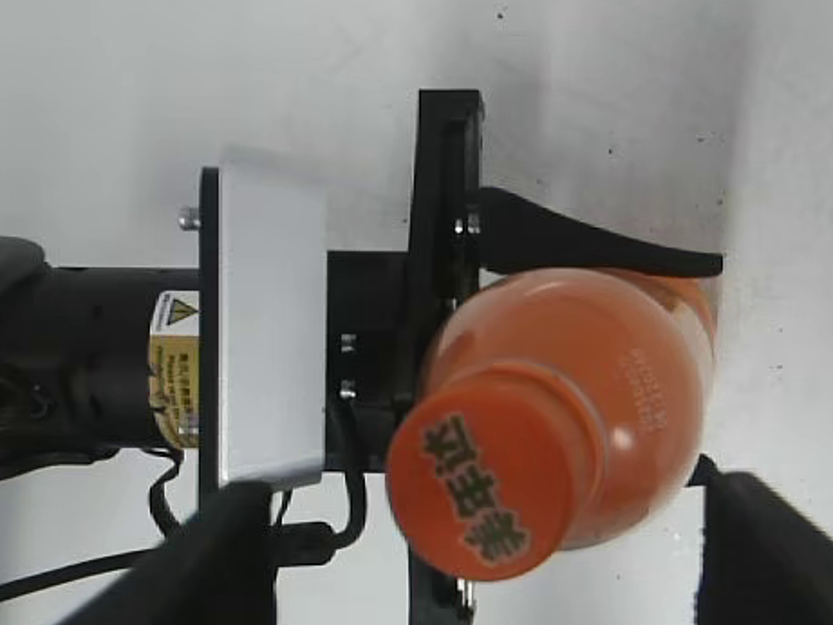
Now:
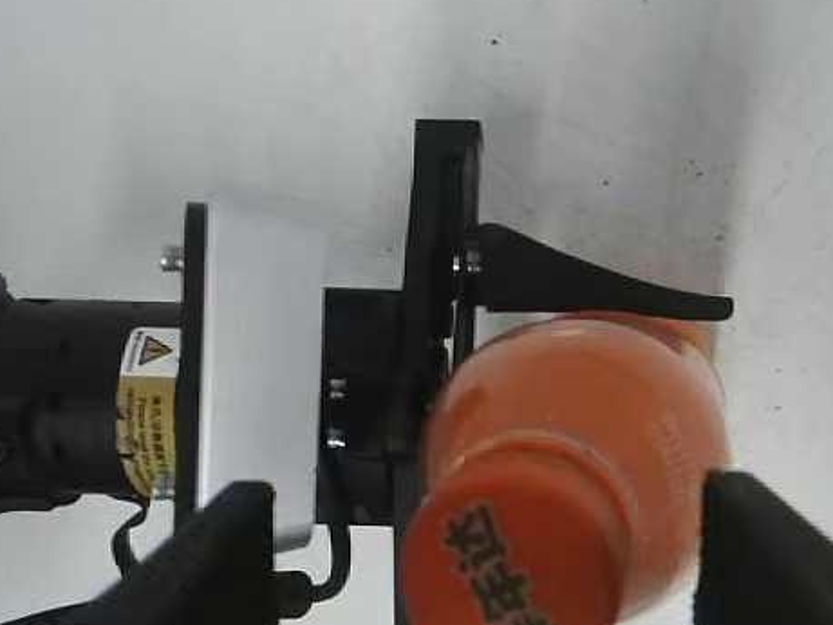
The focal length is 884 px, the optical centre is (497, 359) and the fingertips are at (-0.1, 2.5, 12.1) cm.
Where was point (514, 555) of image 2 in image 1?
[484, 460]
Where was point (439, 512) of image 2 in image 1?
[419, 424]
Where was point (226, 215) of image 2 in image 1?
[236, 176]
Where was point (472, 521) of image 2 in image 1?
[447, 430]
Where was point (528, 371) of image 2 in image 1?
[511, 310]
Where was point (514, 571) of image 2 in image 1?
[483, 473]
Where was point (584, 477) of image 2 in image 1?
[552, 398]
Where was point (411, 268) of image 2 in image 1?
[415, 231]
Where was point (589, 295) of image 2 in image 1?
[584, 253]
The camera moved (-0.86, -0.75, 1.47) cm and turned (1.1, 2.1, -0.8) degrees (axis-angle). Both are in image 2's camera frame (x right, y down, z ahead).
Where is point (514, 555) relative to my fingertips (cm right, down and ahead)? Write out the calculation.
Same point in image 1: (484, 460)
Lens distortion: small
Without the rotation = (484, 460) rotated by (-1.1, -2.1, 0.8) degrees = (450, 477)
Shift in y = 477 − 555 = -78 px
Pixels from centre = 477 − 359 = 118 px
Depth = (focal length × move down − pixels from centre × move ahead) ÷ shift = (884 × (-0.75) − 118 × 1.47) ÷ (-78) = (-663 − 173.46) ÷ (-78) = -836.46 ÷ (-78) = 10.7 cm
Right of the camera = (x − centre x) × depth ÷ focal length = (514 − 497) × 10.7 ÷ 884 = 0.2 cm
Down from the camera = (y − centre y) × depth ÷ focal length = (555 − 359) × 10.7 ÷ 884 = 2.4 cm
From the fingertips = (right, down, depth) − fingertips = (0.2, 2.4, 10.7) − (-0.1, 2.5, 12.1) = (0.3, -0.1, -1.4) cm
Is that point where the fingertips would close? yes
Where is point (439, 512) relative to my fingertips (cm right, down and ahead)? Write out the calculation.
Same point in image 1: (419, 424)
Lens distortion: small
Without the rotation = (419, 424) rotated by (-1.1, -2.1, 0.8) degrees = (385, 440)
Shift in y = 440 − 512 = -72 px
Pixels from centre = 440 − 359 = 81 px
Depth = (focal length × move down − pixels from centre × move ahead) ÷ shift = (884 × (-0.75) − 81 × 1.47) ÷ (-72) = (-663 − 119.07) ÷ (-72) = -782.07 ÷ (-72) = 10.9 cm
Right of the camera = (x − centre x) × depth ÷ focal length = (439 − 497) × 10.9 ÷ 884 = -0.7 cm
Down from the camera = (y − centre y) × depth ÷ focal length = (512 − 359) × 10.9 ÷ 884 = 1.9 cm
From the fingertips = (right, down, depth) − fingertips = (-0.7, 1.9, 10.9) − (-0.1, 2.5, 12.1) = (-0.6, -0.6, -1.2) cm
Is that point where the fingertips would close? maybe
